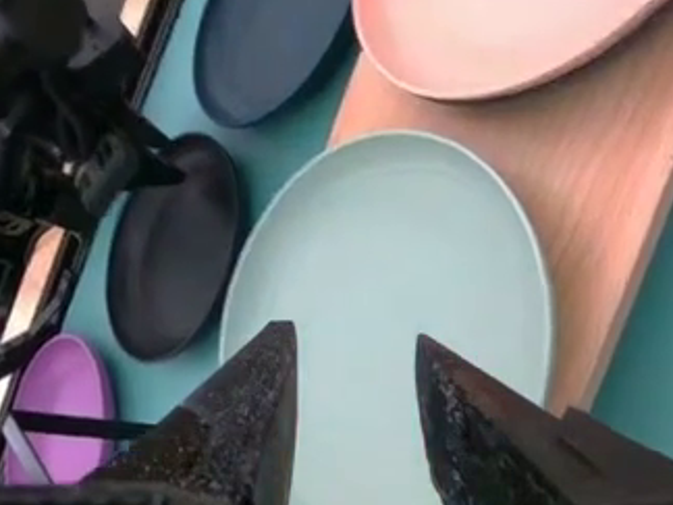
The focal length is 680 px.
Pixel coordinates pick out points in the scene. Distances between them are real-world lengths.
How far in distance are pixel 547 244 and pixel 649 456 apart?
24.1cm

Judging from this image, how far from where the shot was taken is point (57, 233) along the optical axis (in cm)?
73.1

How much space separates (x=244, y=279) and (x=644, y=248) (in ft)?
0.691

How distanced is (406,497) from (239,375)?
0.239 m

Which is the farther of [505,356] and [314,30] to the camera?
[314,30]

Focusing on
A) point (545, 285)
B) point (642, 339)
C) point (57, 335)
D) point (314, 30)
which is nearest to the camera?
point (545, 285)

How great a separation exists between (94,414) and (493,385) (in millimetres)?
570

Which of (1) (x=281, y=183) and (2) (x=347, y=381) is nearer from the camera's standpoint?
(2) (x=347, y=381)

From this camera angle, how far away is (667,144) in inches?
10.67

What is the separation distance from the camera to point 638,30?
289 millimetres

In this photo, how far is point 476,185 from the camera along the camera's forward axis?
1.021 ft

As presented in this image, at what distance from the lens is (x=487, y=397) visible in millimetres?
80

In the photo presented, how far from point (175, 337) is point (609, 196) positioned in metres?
0.355

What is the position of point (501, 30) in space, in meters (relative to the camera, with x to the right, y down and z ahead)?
(0.082, -0.112, 0.341)

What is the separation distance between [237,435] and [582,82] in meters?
0.276

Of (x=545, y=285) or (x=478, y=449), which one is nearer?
(x=478, y=449)

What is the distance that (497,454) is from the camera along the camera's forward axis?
2.94 inches

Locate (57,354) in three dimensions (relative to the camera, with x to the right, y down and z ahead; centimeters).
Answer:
(-27.8, 10.1, 64.8)

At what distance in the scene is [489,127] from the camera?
331mm

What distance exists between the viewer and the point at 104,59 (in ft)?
1.536

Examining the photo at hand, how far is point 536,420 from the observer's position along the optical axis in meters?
0.074

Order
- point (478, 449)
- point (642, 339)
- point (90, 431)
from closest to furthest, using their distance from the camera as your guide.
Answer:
point (478, 449)
point (642, 339)
point (90, 431)

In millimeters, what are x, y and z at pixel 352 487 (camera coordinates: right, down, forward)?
(7, 111, 323)
